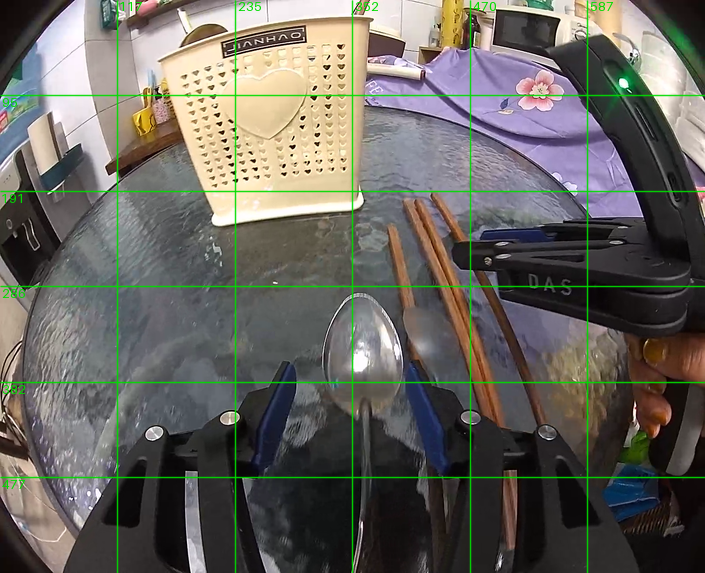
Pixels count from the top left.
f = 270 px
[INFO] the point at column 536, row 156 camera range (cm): 51
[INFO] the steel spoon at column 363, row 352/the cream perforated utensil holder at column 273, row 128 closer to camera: steel spoon
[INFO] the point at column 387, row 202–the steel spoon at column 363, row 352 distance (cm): 16
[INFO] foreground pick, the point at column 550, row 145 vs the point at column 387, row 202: point at column 387, row 202
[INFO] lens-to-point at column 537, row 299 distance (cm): 8
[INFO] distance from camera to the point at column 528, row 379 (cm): 12
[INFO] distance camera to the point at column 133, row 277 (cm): 18
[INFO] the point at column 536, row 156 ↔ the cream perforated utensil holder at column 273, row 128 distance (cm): 69
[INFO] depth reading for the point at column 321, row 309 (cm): 16
